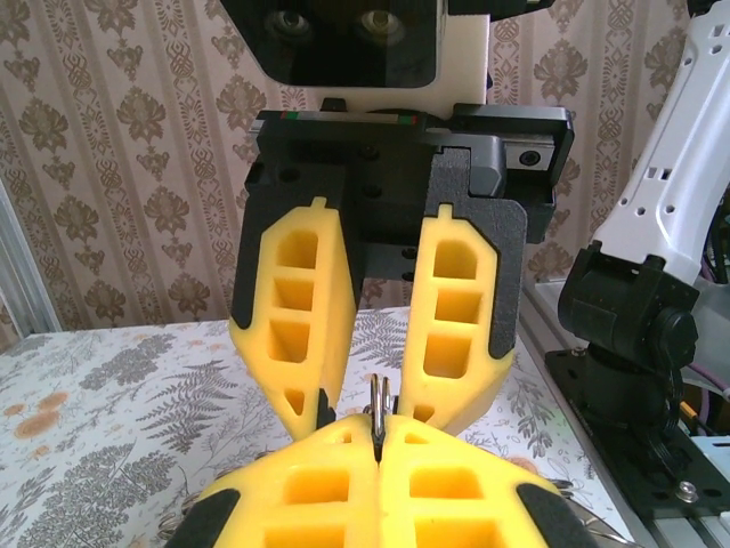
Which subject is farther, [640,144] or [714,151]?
[640,144]

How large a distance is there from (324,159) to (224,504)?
0.318ft

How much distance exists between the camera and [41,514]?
0.355 m

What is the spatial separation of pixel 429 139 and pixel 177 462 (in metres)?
0.387

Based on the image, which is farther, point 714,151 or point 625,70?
point 625,70

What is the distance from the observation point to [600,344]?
0.339 metres

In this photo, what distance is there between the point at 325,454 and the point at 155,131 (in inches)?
25.57

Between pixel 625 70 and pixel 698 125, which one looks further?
pixel 625 70

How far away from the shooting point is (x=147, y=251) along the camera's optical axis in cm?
68.0

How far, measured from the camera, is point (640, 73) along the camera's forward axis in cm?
56.8

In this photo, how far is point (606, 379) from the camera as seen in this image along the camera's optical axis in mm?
356

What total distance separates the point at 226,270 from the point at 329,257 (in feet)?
1.996

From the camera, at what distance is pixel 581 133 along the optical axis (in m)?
0.599

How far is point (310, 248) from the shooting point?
122 millimetres

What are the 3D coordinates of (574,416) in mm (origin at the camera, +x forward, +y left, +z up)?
(399, -186, -128)

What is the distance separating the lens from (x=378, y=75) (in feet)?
0.347

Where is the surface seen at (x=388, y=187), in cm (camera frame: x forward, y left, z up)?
(13.5, -0.6, 2.6)
